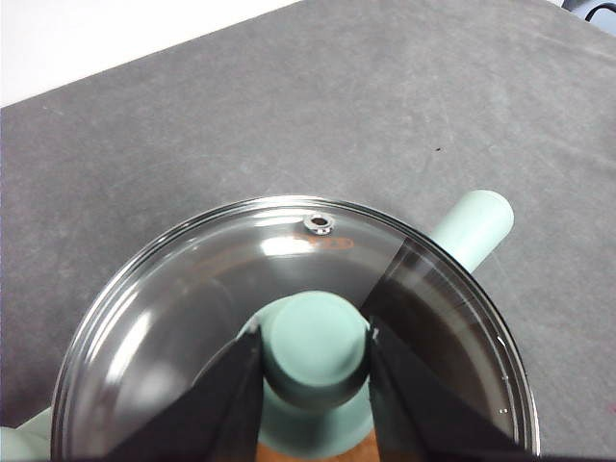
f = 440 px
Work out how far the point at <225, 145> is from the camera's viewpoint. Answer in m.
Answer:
About 0.413 metres.
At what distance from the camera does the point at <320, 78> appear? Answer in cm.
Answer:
Roughly 48.3 centimetres from the viewpoint.
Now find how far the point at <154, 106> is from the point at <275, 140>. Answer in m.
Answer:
They're about 0.126 metres apart.
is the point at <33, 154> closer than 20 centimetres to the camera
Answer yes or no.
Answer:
No.
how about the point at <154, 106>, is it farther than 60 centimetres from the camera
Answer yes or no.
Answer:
No.
